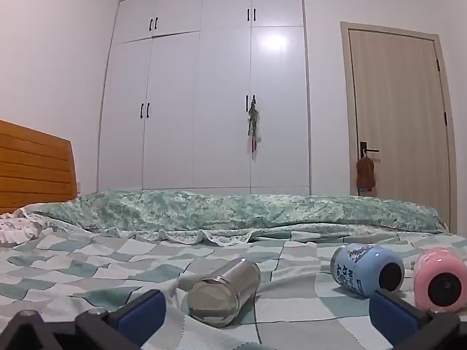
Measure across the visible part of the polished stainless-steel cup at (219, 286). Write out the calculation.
True span ≈ 5.8 cm
Edge pixels: (206, 275), (242, 306)
Span in the image = √((242 − 206)² + (306 − 275)²) = 48 px
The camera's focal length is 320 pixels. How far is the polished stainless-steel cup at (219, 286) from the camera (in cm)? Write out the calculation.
Distance = focal length × true span / span in the image = 320 × 5.8 / 48 = 38.7 cm
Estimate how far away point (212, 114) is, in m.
2.338
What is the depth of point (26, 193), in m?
1.406
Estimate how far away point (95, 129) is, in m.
2.308
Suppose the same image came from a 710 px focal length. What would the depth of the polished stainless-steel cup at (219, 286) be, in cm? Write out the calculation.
Distance = focal length × true span / span in the image = 710 × 5.8 / 48 = 85.8 cm
